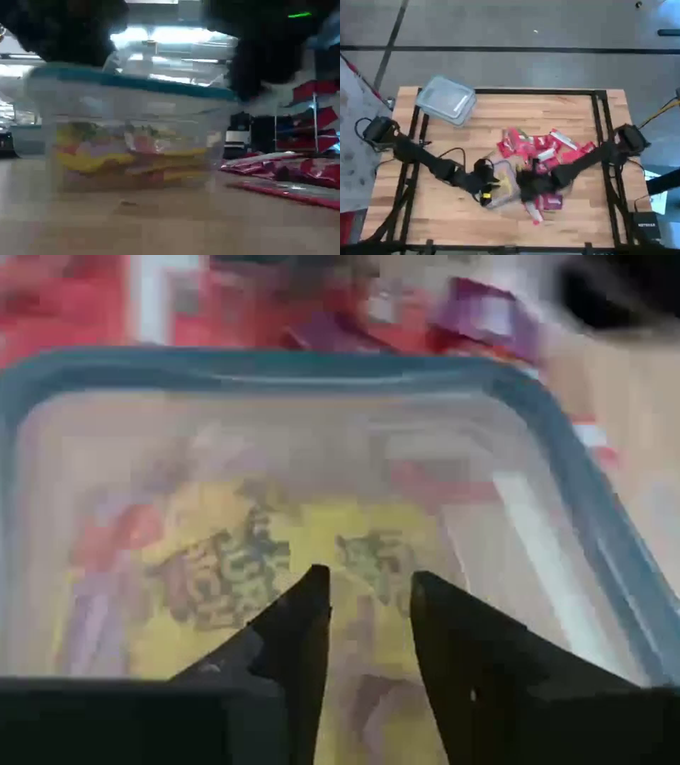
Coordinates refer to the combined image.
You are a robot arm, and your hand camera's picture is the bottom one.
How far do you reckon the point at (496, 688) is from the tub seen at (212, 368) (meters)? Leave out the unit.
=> 0.156
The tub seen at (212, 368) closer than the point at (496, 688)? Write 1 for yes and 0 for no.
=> 0
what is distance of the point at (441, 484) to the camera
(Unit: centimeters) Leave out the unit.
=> 18.4
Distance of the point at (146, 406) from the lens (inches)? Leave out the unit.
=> 6.7
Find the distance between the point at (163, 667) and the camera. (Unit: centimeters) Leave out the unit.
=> 13.3
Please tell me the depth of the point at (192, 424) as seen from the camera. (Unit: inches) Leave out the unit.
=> 6.7
